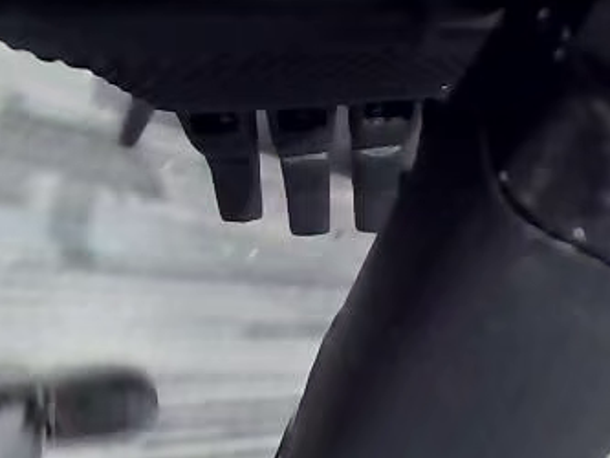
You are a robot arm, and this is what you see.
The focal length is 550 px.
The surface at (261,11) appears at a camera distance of 6.3 centimetres.
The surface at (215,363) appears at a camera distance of 72.7 centimetres.
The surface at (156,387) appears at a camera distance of 69.1 centimetres.
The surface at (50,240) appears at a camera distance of 67.0 centimetres.
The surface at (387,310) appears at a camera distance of 6.3 centimetres.
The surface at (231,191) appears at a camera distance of 17.9 centimetres.
